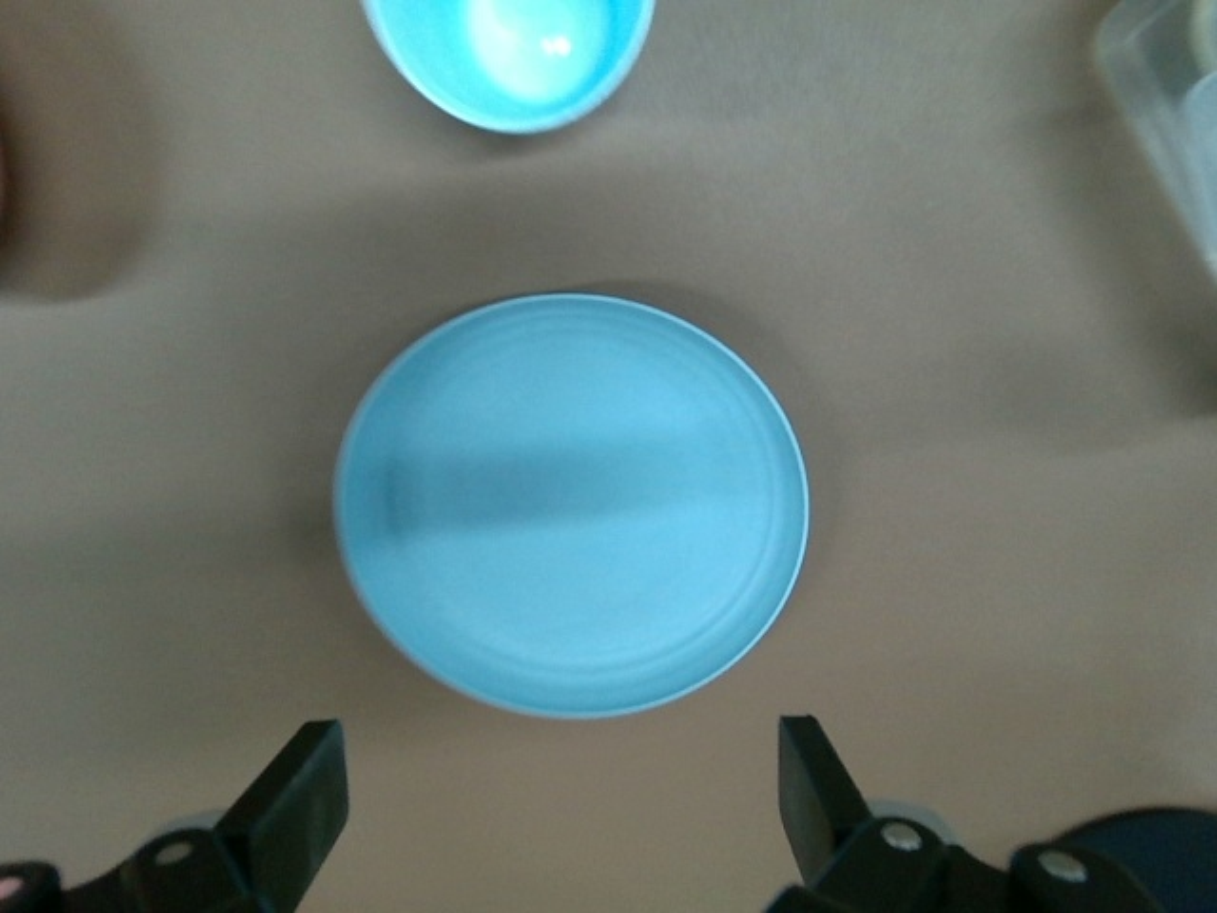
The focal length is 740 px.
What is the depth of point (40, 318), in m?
0.303
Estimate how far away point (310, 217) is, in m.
0.288
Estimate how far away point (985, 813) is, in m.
0.398
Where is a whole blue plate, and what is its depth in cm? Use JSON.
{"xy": [569, 501], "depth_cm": 33.1}
